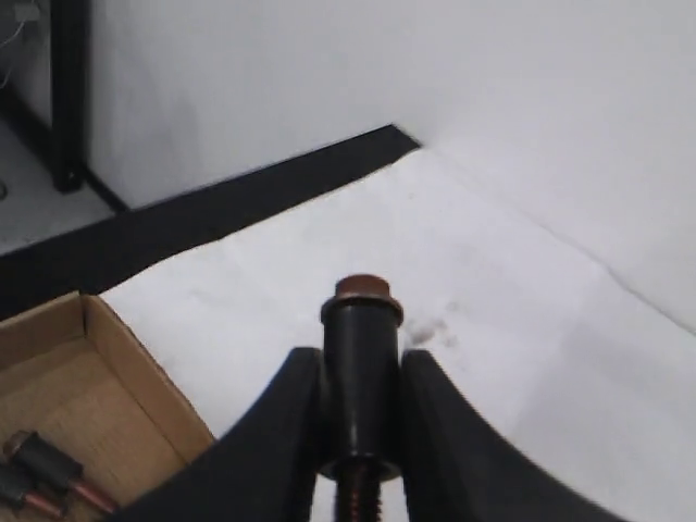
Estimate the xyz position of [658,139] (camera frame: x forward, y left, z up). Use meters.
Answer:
(0.537, -0.307, 0.097)

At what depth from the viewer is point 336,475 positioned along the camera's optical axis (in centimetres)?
10.7

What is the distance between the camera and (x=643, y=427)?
0.509 m

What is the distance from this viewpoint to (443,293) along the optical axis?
0.555 metres

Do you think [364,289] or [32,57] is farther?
[32,57]

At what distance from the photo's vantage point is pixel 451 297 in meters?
0.554

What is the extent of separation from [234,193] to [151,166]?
0.769 metres

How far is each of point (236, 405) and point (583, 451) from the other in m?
0.299

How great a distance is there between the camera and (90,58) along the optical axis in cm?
123.2

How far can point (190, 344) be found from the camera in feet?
1.374

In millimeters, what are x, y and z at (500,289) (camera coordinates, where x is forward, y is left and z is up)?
(588, -166, -57)

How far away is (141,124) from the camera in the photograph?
1.203 metres

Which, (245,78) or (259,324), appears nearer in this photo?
(259,324)

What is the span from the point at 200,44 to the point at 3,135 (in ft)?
3.190

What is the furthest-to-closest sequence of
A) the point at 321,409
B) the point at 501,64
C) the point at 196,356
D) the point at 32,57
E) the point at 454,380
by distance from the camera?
the point at 32,57
the point at 501,64
the point at 454,380
the point at 196,356
the point at 321,409

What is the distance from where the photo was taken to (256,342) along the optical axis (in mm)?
439

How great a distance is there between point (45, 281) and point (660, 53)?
1.858 ft
